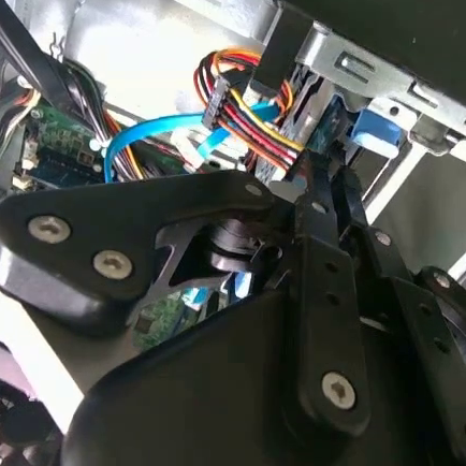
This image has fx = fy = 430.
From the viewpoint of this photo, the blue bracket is 14.8 cm away.
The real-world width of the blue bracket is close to 1.7 cm.
